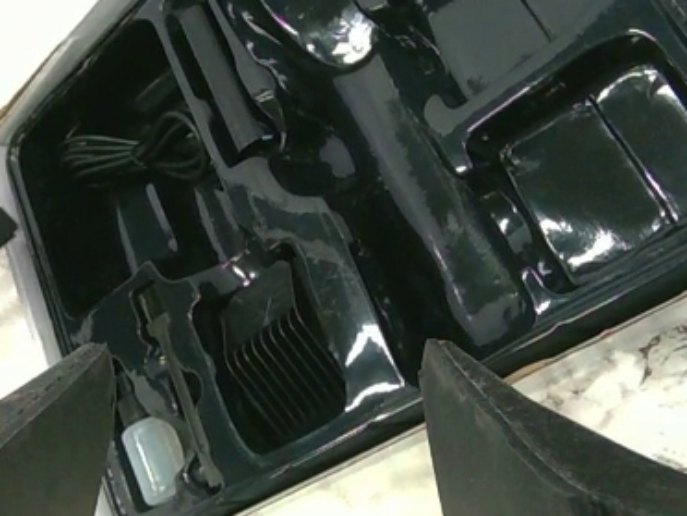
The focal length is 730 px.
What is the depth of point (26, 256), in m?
0.33
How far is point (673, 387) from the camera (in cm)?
22.1
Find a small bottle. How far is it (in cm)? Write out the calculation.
Location: (152, 444)
Edge pixels: (134, 394), (169, 499)
Apparent size = √((169 − 134)² + (499 − 394)²) = 111 px
Real size ≈ 4.3 cm
Distance from the camera = focal length × real size / apparent size = 730 × 4.3 / 111 = 28.3 cm
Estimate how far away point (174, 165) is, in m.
0.31
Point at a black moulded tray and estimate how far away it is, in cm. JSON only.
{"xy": [484, 137], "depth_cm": 20.9}
